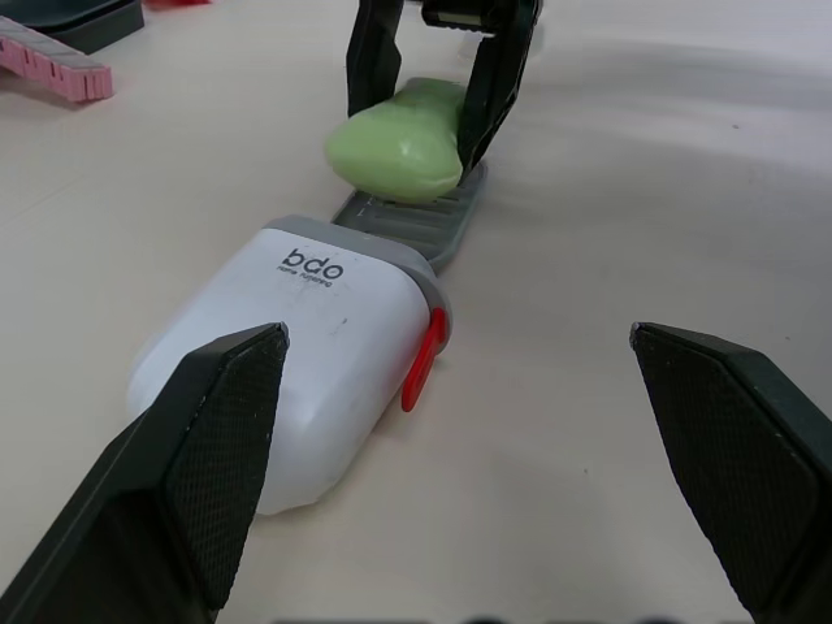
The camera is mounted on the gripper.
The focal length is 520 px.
A grasp on the green soap bar requires a jaw opening of about 5 centimetres.
Measured from the camera, the red latch is 16 centimetres away.
The z-distance from the camera to the green soap bar is 20 centimetres.
